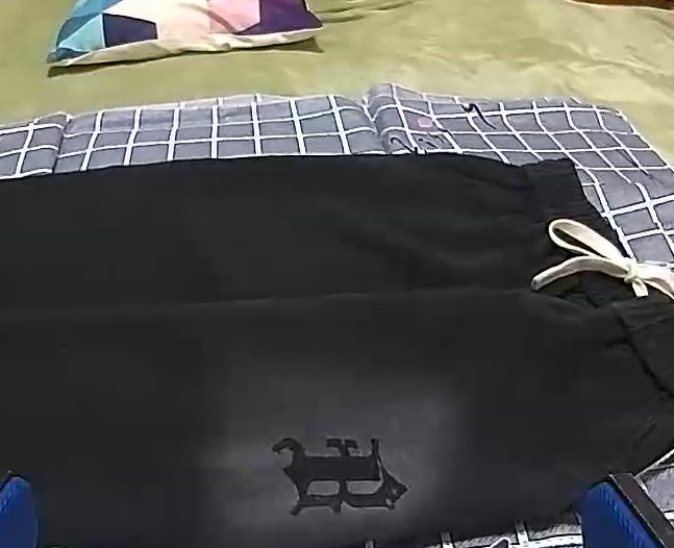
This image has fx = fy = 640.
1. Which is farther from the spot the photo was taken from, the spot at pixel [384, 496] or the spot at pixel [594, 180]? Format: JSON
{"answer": "spot at pixel [594, 180]"}
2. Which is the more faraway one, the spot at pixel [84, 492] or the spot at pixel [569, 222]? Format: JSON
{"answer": "spot at pixel [569, 222]"}
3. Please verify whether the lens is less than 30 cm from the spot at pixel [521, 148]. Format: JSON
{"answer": false}
